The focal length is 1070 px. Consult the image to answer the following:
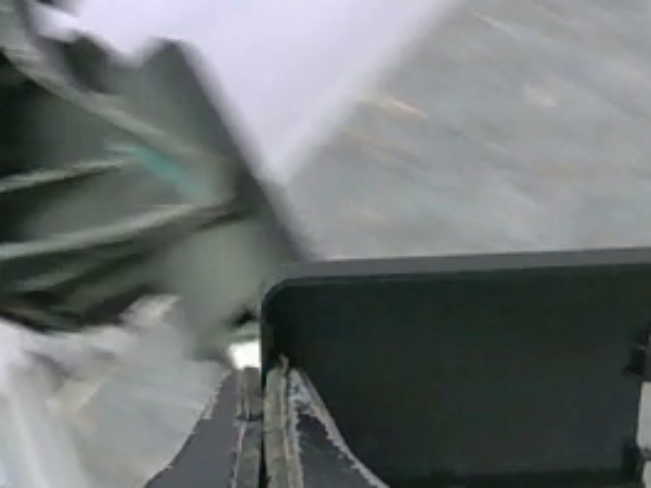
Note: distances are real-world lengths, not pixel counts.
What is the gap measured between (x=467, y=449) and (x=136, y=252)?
147 millimetres

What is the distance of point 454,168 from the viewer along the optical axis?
0.654 metres

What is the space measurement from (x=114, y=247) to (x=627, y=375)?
0.164m

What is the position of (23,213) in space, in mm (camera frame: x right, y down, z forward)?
(-85, -9, 297)

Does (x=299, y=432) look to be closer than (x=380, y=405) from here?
Yes

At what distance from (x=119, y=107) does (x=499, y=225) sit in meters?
0.341

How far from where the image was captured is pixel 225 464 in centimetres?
10.4

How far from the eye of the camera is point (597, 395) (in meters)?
0.156

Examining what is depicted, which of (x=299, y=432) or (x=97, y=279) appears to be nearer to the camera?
(x=299, y=432)

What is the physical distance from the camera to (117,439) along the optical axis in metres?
0.702

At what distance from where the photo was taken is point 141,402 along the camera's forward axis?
71.1 centimetres

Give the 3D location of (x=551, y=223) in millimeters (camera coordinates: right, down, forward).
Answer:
(121, -11, 583)

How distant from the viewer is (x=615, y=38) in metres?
0.637

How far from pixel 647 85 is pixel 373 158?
7.39 inches

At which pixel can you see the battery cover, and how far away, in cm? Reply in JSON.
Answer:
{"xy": [469, 373], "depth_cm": 15.4}

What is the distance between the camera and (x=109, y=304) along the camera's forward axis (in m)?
0.313

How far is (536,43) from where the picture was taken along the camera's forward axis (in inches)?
26.67

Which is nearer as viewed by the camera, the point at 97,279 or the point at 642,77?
the point at 97,279
